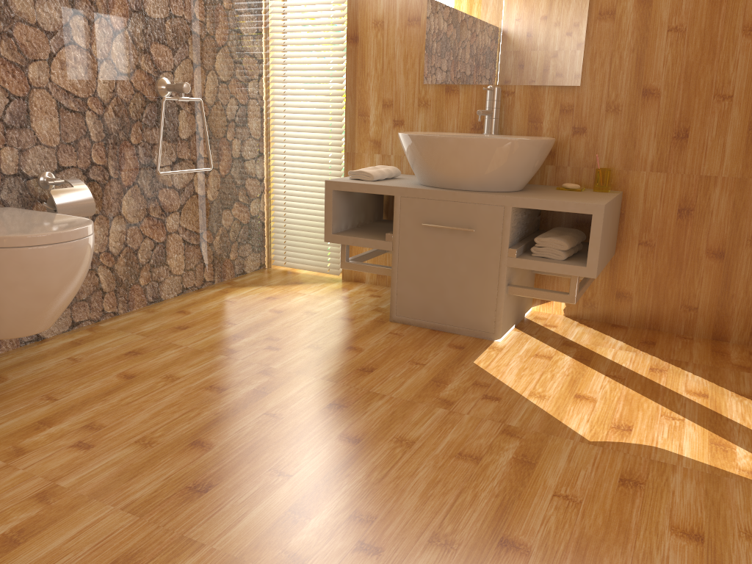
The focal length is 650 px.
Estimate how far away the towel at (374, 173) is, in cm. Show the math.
Edges: (349, 177), (399, 169)
True size ≈ 22.5 cm
Apparent size = √((399 - 349)² + (177 - 169)²) = 51 px
Depth = focal length × true size / apparent size = 650 × 22.5 / 51 = 286.8 cm
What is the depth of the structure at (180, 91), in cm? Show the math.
Edges: (184, 82), (185, 173)
True size ≈ 38.1 cm
Apparent size = √((185 - 184)² + (173 - 82)²) = 91 px
Depth = focal length × true size / apparent size = 650 × 38.1 / 91 = 272.1 cm
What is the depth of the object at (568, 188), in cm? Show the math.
Edges: (556, 187), (584, 189)
True size ≈ 11.5 cm
Apparent size = √((584 - 556)² + (189 - 187)²) = 28 px
Depth = focal length × true size / apparent size = 650 × 11.5 / 28 = 267.0 cm
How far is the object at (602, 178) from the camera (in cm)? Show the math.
Edges: (602, 167), (602, 192)
True size ≈ 9.9 cm
Apparent size = 192 - 167 = 25 px
Depth = focal length × true size / apparent size = 650 × 9.9 / 25 = 257.4 cm
